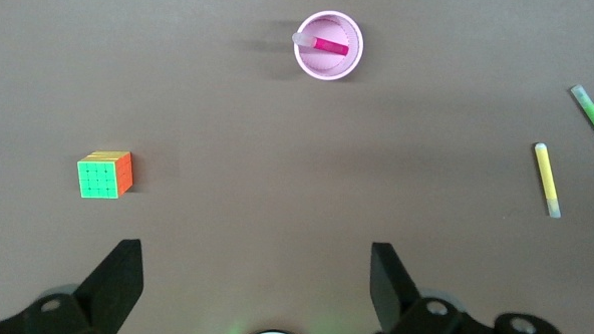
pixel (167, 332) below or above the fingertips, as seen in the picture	below
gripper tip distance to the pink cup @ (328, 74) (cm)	40.6
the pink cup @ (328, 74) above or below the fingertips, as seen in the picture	above
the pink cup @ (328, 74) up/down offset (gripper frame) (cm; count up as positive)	9.0
